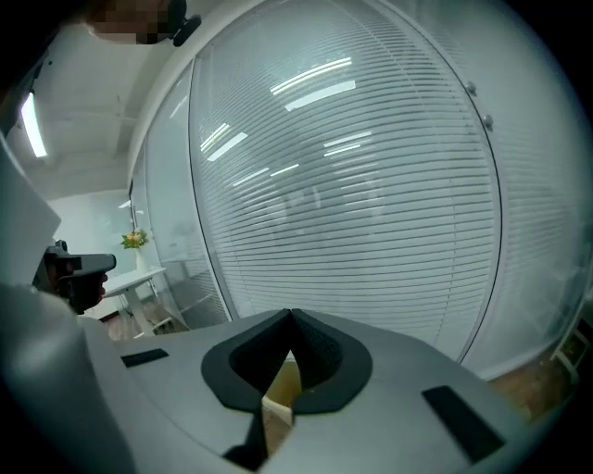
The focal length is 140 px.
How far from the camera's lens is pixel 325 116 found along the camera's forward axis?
281mm

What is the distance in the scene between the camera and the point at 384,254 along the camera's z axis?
11.99 inches

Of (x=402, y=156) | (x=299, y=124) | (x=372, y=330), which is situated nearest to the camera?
(x=372, y=330)

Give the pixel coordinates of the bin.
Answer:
[281, 390]

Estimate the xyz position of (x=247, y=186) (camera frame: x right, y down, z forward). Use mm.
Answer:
(-162, -168, 430)

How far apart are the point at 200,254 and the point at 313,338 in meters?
0.726

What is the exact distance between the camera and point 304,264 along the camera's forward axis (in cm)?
40.8

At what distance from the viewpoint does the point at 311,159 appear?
12.81 inches

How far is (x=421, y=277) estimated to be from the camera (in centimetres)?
27.3

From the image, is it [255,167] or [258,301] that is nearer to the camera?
[255,167]

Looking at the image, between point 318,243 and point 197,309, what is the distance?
1.018 meters

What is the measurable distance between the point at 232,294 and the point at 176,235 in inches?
19.72

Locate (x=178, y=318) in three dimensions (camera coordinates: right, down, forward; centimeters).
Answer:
(-123.7, 83.9, 107.1)

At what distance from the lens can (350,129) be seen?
0.879ft

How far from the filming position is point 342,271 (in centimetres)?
36.2

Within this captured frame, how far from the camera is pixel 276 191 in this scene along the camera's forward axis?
1.278ft

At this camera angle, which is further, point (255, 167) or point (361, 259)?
point (255, 167)

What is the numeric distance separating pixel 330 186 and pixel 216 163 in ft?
1.481
